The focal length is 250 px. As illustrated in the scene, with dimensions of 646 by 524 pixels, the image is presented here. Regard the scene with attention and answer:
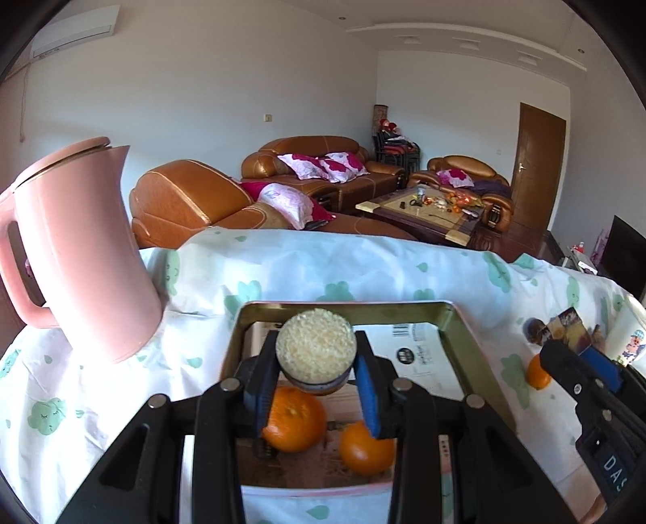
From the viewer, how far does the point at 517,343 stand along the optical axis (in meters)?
0.22

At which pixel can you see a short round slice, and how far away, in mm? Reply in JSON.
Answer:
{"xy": [315, 347], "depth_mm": 100}

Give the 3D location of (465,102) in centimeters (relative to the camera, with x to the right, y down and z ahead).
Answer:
(246.9, -285.3, 275.1)

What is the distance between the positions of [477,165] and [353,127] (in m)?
2.06

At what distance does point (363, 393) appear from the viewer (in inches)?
3.24

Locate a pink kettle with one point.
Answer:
(80, 249)

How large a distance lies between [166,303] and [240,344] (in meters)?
0.14

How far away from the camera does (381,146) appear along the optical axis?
141.36 inches

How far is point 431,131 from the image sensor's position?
11.061 feet

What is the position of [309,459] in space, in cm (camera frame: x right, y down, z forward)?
(-0.5, 12.7, 13.7)

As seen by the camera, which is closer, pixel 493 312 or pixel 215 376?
pixel 215 376

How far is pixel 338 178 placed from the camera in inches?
94.78

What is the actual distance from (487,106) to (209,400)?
4.67m

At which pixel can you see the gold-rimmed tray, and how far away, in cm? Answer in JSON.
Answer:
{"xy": [464, 335], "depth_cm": 18.8}

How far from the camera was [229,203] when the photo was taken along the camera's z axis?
1005 millimetres

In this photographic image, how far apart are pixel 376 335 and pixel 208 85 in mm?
2577

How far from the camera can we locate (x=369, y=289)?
0.833 ft

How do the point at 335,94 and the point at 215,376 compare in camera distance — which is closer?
the point at 215,376

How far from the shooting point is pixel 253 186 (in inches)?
51.54

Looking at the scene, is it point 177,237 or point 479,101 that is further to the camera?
point 479,101
